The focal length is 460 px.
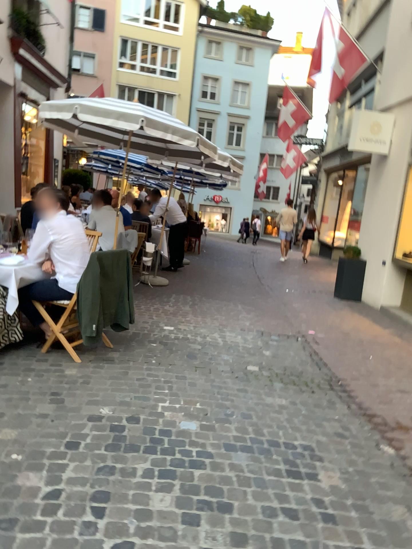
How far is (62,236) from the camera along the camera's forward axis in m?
3.73

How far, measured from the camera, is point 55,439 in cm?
244

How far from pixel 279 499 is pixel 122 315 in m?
2.24

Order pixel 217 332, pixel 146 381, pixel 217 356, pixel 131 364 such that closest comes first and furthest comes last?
pixel 146 381 < pixel 131 364 < pixel 217 356 < pixel 217 332

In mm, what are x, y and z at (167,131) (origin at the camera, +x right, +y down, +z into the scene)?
(-364, -1327, 4418)

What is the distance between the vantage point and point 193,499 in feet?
6.88

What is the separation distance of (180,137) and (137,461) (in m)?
3.15

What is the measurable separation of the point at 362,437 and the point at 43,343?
2.54m

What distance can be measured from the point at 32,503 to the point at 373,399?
268 centimetres

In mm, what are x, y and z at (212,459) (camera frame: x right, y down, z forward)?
(39, 1020, 2455)

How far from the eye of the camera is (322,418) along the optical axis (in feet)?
10.4

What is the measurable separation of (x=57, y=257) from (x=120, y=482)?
2078 millimetres

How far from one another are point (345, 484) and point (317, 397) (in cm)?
116

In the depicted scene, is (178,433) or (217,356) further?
(217,356)

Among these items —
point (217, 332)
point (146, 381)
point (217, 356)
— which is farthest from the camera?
point (217, 332)

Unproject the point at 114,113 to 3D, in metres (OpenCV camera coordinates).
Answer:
(-0.85, -1.44, 4.26)

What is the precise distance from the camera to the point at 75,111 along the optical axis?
14.3 feet

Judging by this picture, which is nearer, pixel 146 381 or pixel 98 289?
pixel 146 381

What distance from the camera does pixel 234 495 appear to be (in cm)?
217

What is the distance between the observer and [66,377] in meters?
3.25

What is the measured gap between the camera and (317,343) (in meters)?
4.98

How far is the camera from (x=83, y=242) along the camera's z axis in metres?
3.86
